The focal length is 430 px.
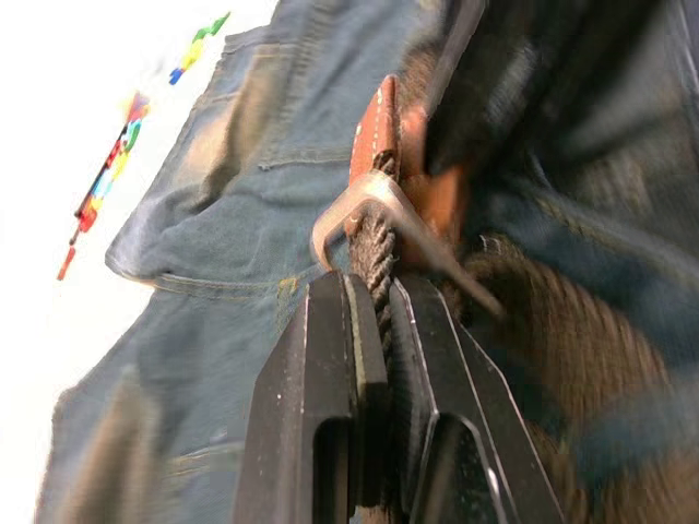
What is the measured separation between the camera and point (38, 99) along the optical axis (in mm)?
549

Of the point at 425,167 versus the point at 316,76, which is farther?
the point at 316,76

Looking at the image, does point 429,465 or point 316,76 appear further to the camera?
point 316,76

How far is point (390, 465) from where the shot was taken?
2.62 inches

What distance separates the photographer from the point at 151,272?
11.27 inches

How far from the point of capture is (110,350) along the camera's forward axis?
0.974 feet

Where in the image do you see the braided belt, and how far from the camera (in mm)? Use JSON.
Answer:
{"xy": [376, 246], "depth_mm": 92}

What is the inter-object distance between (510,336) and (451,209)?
33 millimetres

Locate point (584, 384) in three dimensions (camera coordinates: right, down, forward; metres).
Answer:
(0.050, 0.026, 0.089)

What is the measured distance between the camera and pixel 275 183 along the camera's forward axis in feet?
0.84

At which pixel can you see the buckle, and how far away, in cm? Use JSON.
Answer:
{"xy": [374, 188], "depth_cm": 9.5}

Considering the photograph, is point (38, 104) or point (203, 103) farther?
point (38, 104)

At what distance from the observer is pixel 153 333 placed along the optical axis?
0.811 ft

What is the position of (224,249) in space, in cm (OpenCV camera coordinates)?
(-7.1, -0.6, 25.1)

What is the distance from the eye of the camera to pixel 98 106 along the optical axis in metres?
0.60

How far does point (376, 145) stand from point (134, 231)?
309mm

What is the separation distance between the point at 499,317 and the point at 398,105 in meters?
0.06

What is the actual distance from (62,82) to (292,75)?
0.45 meters

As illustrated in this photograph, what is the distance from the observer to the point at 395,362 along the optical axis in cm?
7.1
